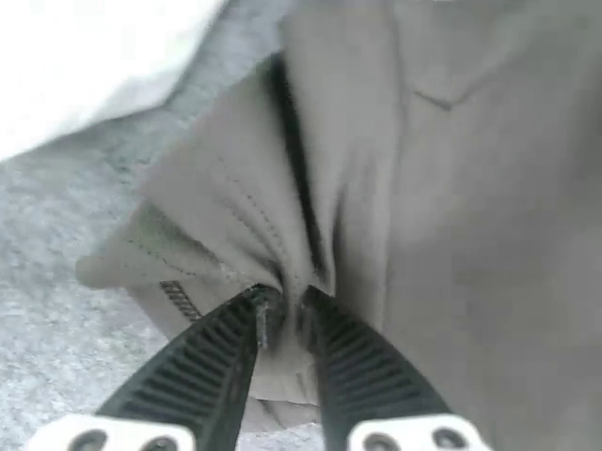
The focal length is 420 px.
The estimated depth of the olive shirt at (451,188) from the camera is 12.5 cm.
Going straight from the olive shirt at (451,188) to the point at (367,182) covers 2.5 cm.
The estimated depth of the point at (305,238) from the camera is 12.9 cm.
The depth of the point at (150,286) exceeds that of the point at (449,100) by 2.7 cm.
The nearer to the camera, of the point at (245,359) and the point at (276,305), is the point at (245,359).
distance from the point at (449,100) to the point at (150,286) is roughly 10.9 cm
From the lens, the point at (367,182) is about 12.2 cm away.
From the lens, the point at (503,147) is about 11.9 cm away.
